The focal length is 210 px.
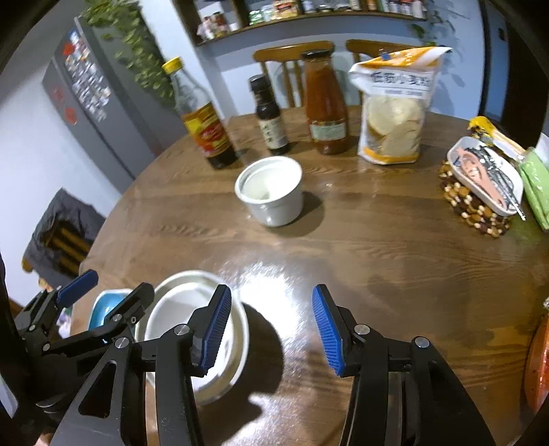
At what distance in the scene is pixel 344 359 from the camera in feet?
0.216

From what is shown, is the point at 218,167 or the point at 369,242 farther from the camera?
the point at 218,167

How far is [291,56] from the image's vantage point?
80.2cm

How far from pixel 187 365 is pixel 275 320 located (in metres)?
0.168

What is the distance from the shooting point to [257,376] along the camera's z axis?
188 mm

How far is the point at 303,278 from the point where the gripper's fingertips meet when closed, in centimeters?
11.8

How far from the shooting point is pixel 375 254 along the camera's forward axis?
0.757ft

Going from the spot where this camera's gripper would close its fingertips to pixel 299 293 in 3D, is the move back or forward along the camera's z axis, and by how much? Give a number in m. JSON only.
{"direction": "forward", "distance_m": 0.102}

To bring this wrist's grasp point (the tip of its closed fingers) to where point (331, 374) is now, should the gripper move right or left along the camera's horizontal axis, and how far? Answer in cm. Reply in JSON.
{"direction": "right", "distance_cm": 5.8}

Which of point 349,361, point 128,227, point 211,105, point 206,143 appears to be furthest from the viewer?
point 128,227

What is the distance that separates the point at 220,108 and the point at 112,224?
1.117 m

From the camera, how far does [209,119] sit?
32.2 cm

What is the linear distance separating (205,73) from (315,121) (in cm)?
117.5

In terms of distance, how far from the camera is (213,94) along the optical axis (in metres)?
1.113

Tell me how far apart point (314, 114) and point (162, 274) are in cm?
35.0

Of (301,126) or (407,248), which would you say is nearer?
(407,248)

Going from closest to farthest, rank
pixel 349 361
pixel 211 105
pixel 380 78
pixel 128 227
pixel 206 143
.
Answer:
pixel 349 361 → pixel 380 78 → pixel 211 105 → pixel 206 143 → pixel 128 227

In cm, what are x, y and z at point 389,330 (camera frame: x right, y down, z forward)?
(12.2, 10.0, 17.9)

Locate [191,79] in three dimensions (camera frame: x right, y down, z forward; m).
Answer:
(-0.139, -0.266, 0.272)

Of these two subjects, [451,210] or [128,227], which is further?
[128,227]

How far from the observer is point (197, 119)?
0.311m

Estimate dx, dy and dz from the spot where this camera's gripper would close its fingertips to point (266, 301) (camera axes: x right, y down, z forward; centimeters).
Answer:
(-0.8, 4.1, 10.7)

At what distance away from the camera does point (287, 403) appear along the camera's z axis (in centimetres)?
16.4

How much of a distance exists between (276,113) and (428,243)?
12.05 inches

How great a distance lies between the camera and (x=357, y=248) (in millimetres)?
242

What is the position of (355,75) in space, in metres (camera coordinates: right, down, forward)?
(0.115, -0.218, 0.213)

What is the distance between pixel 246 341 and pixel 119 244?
39.2 centimetres
